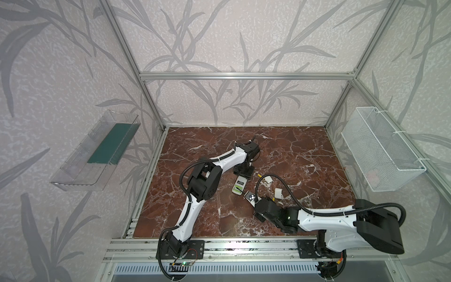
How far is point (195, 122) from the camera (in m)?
1.276
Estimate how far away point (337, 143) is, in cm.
118.9
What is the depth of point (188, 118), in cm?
124.1
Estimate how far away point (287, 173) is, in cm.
100.9
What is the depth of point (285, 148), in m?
1.126
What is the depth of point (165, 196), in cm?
92.8
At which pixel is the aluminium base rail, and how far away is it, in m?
(118, 250), 0.769 m
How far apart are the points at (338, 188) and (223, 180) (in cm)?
63.6
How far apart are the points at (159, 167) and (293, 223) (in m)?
0.808
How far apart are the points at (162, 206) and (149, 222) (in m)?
0.085
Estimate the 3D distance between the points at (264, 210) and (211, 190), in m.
0.206
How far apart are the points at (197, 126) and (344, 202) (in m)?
1.026
